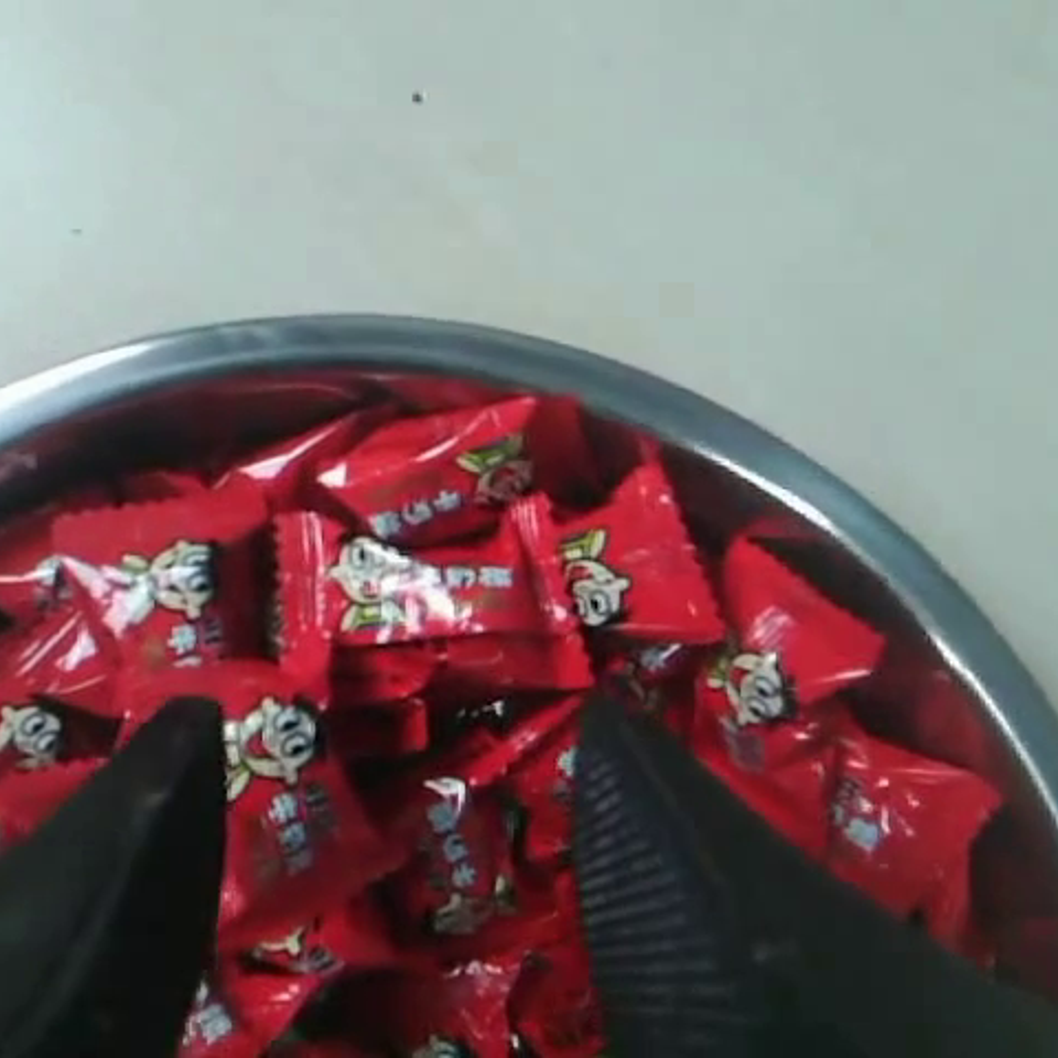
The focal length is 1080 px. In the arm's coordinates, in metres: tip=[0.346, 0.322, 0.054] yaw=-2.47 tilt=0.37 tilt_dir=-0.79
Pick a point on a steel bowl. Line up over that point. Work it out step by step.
Steel bowl: pixel (203, 391)
Going straight down, the gripper lands at: (410, 699)
Offset right in the image ≈ -0.032 m
Offset up in the image ≈ 0.045 m
Image right, in the arm's axes = (cos(yaw), sin(yaw)) = (cos(-2.47), sin(-2.47)) = (-0.783, -0.622)
Image up, in the arm's axes = (-sin(yaw), cos(yaw)) = (0.622, -0.783)
Move = offset right · image right + offset up · image up = -0.032 · (-0.783, -0.622) + 0.045 · (0.622, -0.783) = (0.053, -0.015) m
Target = tip + move = (0.346, 0.322) + (0.053, -0.015) = (0.399, 0.307) m
Length of the move = √(0.053² + (-0.015)²) = 0.055 m
Lined up before moving (within 0.02 m)? 0.055 ≥ 0.02, so no
